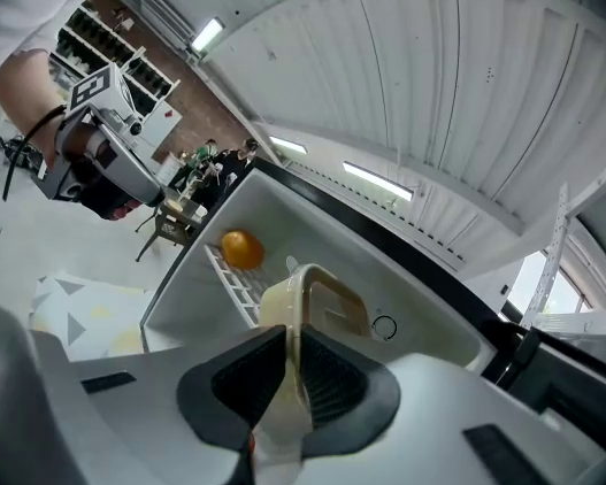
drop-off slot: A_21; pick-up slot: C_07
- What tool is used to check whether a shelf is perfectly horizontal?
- A spirit level
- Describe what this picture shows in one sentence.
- A gripper's dark fingers hold a pale, translucent container over a white basin with an orange fruit-like object and a white rack in it, inside a large room with a ribbed white ceiling.
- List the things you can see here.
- I can see gripper fingers, a pale container, a white basin, an orange round object, a white rack, a person's arm with a handheld device, people in the background, and ceiling lights.
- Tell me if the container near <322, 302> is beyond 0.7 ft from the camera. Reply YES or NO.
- NO
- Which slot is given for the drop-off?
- The drop-off slot is A_21.
